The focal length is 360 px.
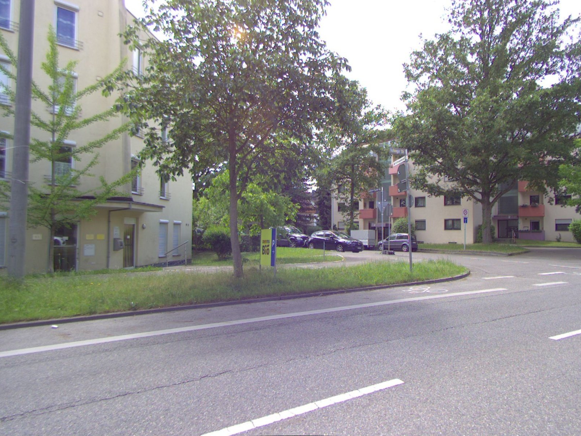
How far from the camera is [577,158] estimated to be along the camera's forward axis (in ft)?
86.2

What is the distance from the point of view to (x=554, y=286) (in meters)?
9.78

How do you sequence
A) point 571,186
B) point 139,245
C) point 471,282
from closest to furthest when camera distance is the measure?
point 471,282 → point 139,245 → point 571,186

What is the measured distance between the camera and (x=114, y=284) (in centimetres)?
836

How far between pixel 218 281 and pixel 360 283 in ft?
12.6

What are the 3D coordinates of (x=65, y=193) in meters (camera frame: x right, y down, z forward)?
(-8.09, -0.86, 13.02)

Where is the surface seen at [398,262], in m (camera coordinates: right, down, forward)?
(3.85, 1.54, 12.68)

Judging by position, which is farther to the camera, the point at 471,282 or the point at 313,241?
the point at 313,241

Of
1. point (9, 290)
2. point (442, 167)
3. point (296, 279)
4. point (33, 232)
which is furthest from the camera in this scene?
point (442, 167)

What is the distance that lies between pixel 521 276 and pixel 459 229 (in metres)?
29.9

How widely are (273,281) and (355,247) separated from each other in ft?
48.2

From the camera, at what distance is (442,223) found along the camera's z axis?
41.1 meters

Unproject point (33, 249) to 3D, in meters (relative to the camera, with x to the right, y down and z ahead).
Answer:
(-10.49, 1.23, 14.77)

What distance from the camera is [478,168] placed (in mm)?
31664

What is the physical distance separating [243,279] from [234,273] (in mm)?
452

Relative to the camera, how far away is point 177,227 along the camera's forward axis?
23003 mm

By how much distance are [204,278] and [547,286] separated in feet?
30.9

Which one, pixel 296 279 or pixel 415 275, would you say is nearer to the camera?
pixel 296 279

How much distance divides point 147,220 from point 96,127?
5383 mm

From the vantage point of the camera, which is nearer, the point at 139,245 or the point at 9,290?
the point at 9,290

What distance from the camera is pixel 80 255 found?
15.8m

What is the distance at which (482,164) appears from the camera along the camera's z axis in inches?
1239

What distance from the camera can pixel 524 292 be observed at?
347 inches
